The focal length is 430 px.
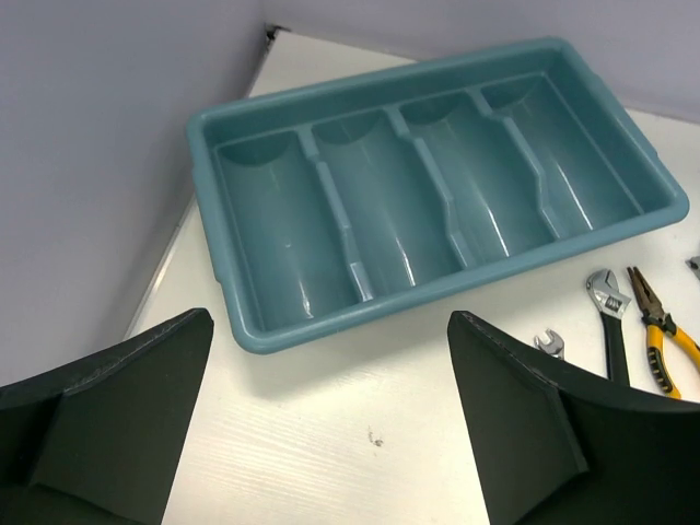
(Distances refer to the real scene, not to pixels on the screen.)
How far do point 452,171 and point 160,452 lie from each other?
1.699 ft

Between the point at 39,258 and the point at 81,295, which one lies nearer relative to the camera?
the point at 39,258

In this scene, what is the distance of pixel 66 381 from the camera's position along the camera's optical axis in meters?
0.081

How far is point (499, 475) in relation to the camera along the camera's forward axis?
0.104 metres

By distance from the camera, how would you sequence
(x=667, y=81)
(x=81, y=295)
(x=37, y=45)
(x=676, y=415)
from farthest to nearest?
1. (x=667, y=81)
2. (x=81, y=295)
3. (x=37, y=45)
4. (x=676, y=415)

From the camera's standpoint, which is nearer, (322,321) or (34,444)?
(34,444)

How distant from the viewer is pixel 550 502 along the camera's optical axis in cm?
7.9

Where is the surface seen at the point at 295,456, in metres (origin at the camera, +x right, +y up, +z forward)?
(-0.050, -0.189, 0.429)

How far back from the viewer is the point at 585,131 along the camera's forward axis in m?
0.539

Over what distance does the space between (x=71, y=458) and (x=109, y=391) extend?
0.014 m

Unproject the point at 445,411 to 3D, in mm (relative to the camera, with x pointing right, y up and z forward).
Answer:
(106, -151, 451)

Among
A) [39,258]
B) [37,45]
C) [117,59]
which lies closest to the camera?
[37,45]

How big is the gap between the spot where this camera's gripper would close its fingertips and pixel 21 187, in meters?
0.322

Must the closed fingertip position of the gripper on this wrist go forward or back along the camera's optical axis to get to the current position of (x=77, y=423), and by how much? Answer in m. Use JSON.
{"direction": "back", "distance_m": 0.075}

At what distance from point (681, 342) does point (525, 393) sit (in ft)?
1.734

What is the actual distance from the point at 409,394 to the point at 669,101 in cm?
59.1

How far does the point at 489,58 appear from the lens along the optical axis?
0.526m

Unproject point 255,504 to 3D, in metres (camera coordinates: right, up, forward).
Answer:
(-0.088, -0.228, 0.410)

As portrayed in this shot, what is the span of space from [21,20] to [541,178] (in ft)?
1.628

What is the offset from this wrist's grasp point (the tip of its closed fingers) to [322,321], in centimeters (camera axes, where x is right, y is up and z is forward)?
(-1.6, -2.9, 23.5)

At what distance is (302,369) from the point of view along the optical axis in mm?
465

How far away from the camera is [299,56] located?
659mm

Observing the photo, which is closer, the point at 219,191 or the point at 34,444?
the point at 34,444

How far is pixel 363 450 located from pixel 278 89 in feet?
1.655

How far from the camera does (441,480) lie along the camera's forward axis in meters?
0.424

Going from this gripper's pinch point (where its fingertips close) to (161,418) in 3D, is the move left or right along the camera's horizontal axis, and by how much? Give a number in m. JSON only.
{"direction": "left", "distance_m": 0.042}

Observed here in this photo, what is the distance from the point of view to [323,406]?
17.72 inches
